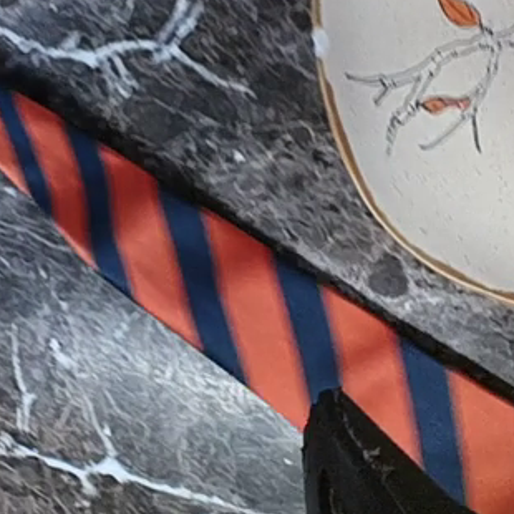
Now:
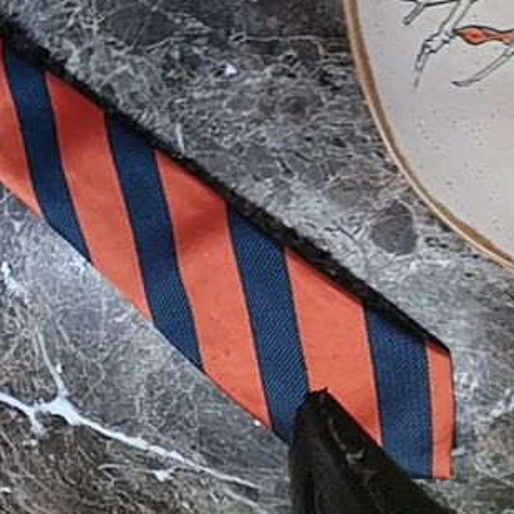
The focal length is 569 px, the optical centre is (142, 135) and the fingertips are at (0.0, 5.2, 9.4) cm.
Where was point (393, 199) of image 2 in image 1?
[384, 251]
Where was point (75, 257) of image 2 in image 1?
[117, 328]
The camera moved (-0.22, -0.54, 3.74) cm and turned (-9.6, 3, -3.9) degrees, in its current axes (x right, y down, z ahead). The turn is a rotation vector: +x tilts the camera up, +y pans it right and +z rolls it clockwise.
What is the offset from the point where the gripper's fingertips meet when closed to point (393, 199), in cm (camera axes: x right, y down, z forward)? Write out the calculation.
Same point in image 1: (384, 251)
Lens distortion: large, but it has little effect on this depth
Without the rotation = (384, 251) rotated by (9.6, -3, 3.9) degrees = (340, 167)
Disparity in x = 340 - 393 = -53 px
Pixels from centre = 340 - 142 = 198 px
Depth = (focal length × move right - pixels from centre × move ahead) / disparity = (569 × (-0.22) - 198 × 3.74) / (-53) = (-125.18 - 740.52) / (-53) = -865.7 / (-53) = 16.3 cm
Right of the camera ≈ 7.8 cm
Down from the camera ≈ 2.0 cm
Offset = (right, down, depth) - fingertips = (7.8, 2.0, 16.3) - (0.0, 5.2, 9.4) = (7.8, -3.2, 6.9) cm
Between the fingers? no
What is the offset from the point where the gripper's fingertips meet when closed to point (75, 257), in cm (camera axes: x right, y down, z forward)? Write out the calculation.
Same point in image 1: (117, 328)
Lens distortion: too large to triangulate
Depth by eye ≈ 24.1 cm
Right of the camera = (x - centre x) × depth / focal length = (75 - 142) × 24.1 / 569 = -2.8 cm
Down from the camera = (y - centre y) × depth / focal length = (257 - 135) × 24.1 / 569 = 5.2 cm
Offset = (right, down, depth) - fingertips = (-2.8, 5.2, 24.1) - (0.0, 5.2, 9.4) = (-2.8, 0.0, 14.7) cm
Between the fingers? no
